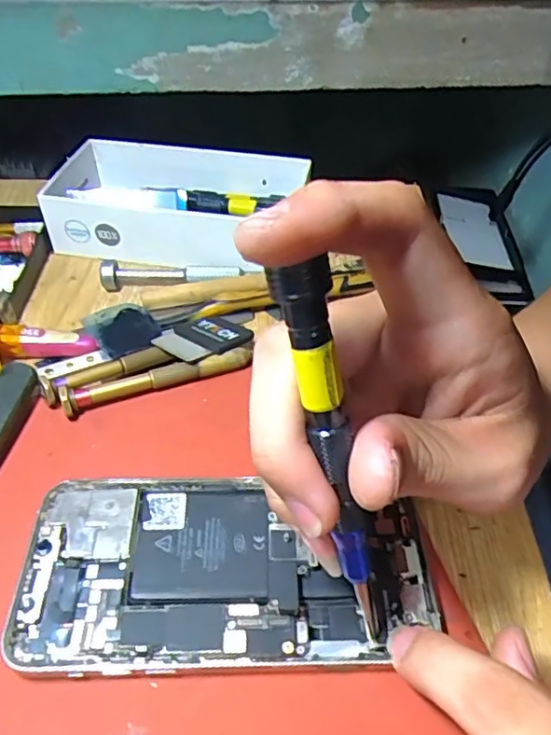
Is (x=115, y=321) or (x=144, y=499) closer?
(x=144, y=499)

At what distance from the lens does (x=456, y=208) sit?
0.85m

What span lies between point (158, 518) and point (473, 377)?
0.426ft

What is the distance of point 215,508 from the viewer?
0.23 meters

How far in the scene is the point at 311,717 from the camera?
0.19 meters

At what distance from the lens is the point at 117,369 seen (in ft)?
0.94

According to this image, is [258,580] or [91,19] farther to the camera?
[91,19]

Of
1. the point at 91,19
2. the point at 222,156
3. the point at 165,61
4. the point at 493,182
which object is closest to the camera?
the point at 222,156

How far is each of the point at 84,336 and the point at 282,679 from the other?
0.623 ft

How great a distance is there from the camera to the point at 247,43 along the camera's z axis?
492 millimetres

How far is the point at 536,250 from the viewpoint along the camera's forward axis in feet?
2.61

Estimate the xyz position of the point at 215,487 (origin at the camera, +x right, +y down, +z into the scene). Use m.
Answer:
(-0.024, 0.048, 0.238)

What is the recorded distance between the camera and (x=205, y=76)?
0.51 meters

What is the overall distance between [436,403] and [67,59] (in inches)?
18.55

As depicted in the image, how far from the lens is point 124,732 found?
0.601ft

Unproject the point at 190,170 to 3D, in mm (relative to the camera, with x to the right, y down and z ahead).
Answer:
(-58, -135, 400)

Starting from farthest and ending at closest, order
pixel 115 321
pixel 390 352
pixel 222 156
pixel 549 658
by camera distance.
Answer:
pixel 222 156, pixel 115 321, pixel 549 658, pixel 390 352

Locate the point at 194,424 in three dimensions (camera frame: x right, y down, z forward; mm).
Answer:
(-37, 26, 268)

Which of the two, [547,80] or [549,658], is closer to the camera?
[549,658]

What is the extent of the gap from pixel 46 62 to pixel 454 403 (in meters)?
0.48

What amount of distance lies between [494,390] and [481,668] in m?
0.07

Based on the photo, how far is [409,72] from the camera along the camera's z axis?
0.51 metres

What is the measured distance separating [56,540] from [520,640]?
0.533ft
